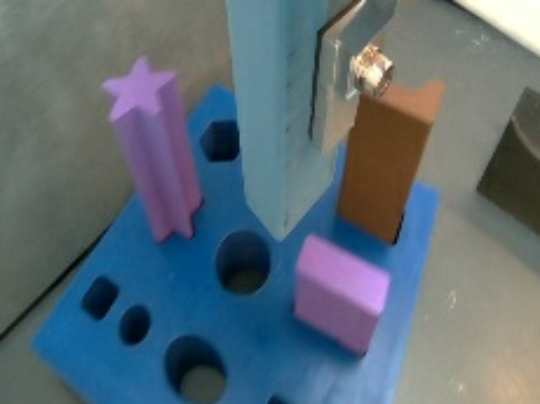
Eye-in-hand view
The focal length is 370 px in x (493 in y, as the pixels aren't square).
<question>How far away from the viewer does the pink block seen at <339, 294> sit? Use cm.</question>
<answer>Approximately 21.4 cm.</answer>
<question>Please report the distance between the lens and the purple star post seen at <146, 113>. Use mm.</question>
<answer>217 mm, roughly.</answer>
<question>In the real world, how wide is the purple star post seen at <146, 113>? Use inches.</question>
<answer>Around 1.8 in across.</answer>
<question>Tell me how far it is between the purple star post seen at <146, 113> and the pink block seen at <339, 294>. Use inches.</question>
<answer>About 5.4 in apart.</answer>
